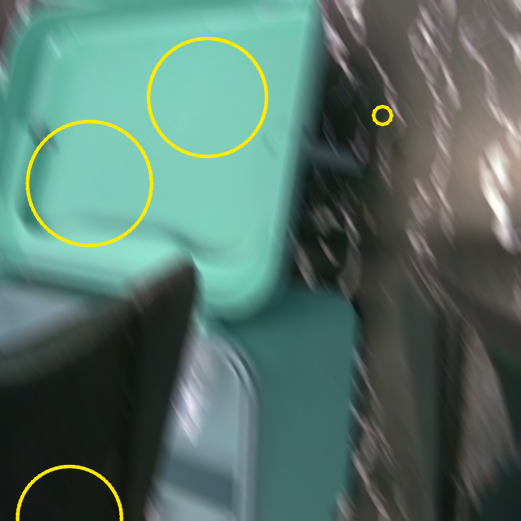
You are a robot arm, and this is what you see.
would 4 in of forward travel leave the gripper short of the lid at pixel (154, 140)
yep
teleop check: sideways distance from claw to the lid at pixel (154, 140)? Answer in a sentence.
The horizontal offset in the image from the tool tip to the lid at pixel (154, 140) is 3.3 in to the left.
